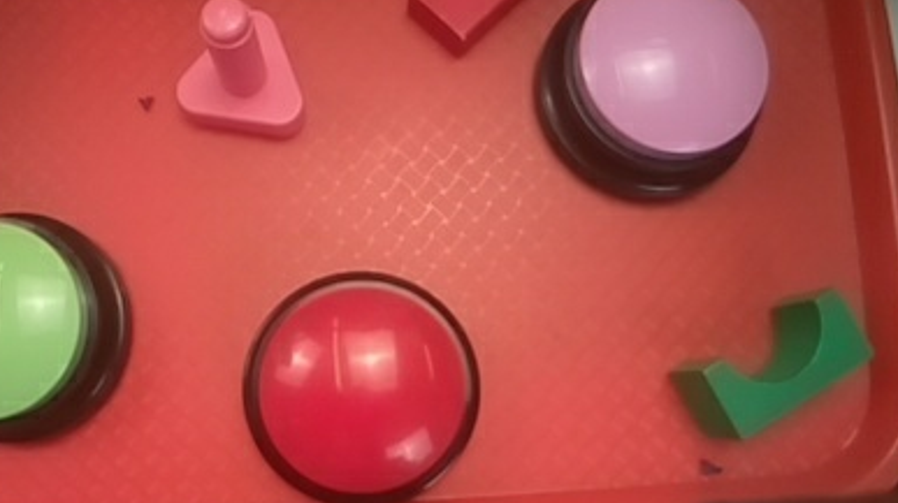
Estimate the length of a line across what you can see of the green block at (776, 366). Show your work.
Real span ≈ 6.8 cm
Edges: (693, 419), (856, 316)
Span in pixels = √((856 − 693)² + (419 − 316)²) = 193 px
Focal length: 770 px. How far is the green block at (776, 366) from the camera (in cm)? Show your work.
Distance from the camera = focal length × real span ÷ span in pixels = 770 × 6.8 ÷ 193 = 27.1 cm
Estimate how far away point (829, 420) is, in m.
0.296
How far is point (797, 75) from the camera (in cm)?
30.5
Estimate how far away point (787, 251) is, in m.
0.300
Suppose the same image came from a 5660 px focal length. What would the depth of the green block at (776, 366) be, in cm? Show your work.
Distance from the camera = focal length × real span ÷ span in pixels = 5660 × 6.8 ÷ 193 = 199.4 cm
